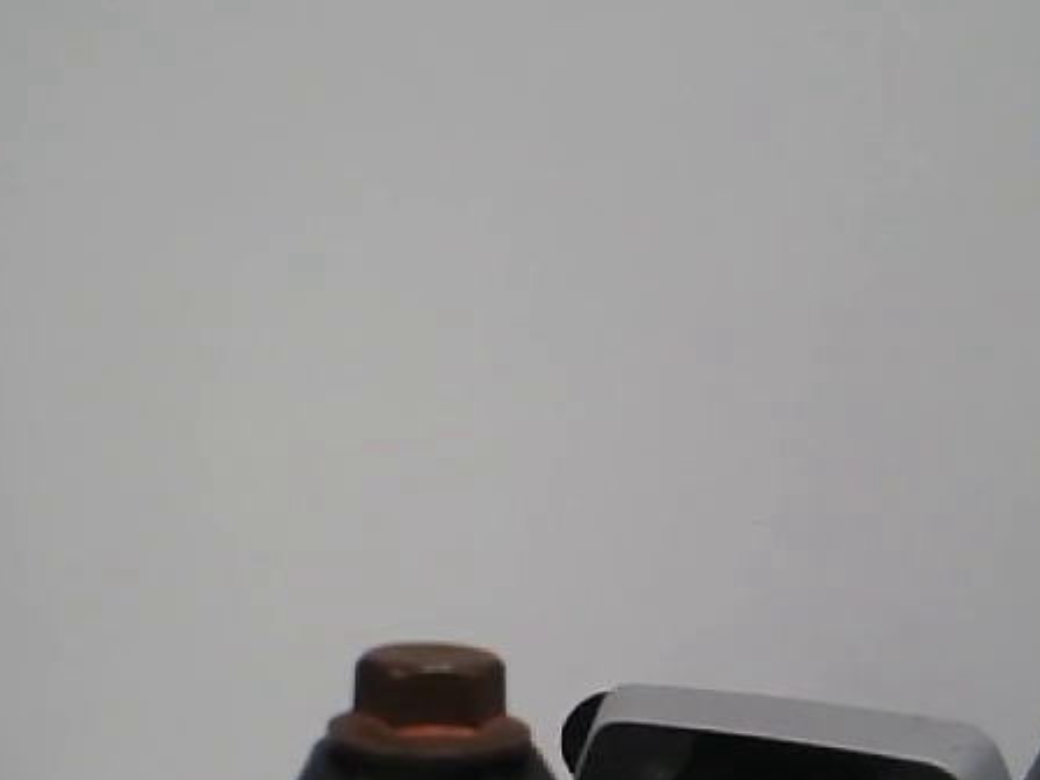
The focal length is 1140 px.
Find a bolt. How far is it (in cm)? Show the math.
Pixel: (428, 692)
Edges: (356, 684), (504, 684)
Span in pixels = 504 - 356 = 148 px
Physical span ~ 1.4 cm
Depth = focal length * physical span / span in pixels = 1140 * 1.4 / 148 = 10.8 cm
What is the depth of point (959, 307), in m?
0.62
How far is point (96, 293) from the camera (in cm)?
67.2
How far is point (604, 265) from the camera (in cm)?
62.9
